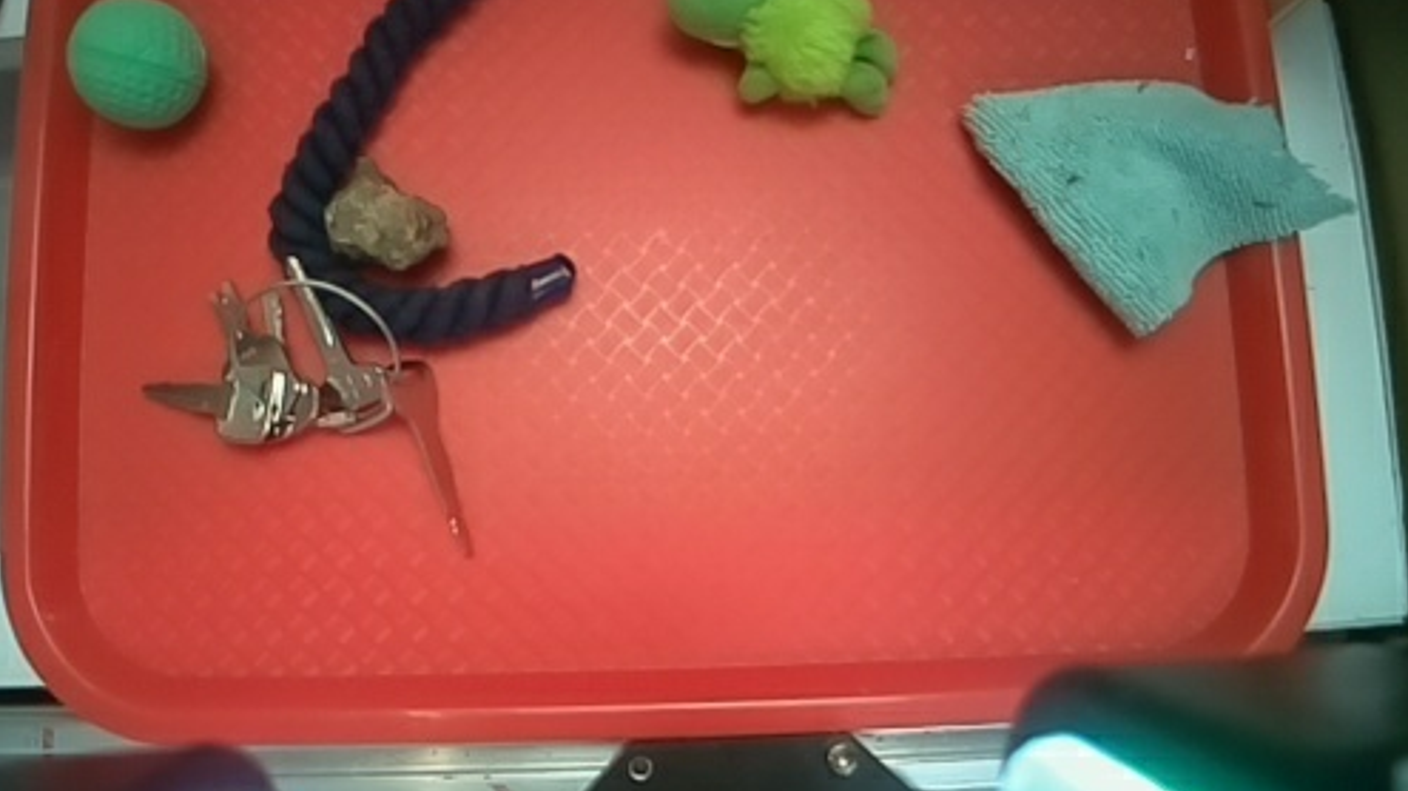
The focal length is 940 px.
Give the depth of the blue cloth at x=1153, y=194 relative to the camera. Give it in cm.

29.3 cm.

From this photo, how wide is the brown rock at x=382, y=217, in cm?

3.2 cm.

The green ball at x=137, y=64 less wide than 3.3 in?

Yep.

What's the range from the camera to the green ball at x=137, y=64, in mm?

281 mm.

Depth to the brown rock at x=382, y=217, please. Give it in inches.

10.9 in.

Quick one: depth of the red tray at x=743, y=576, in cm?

29.9 cm.

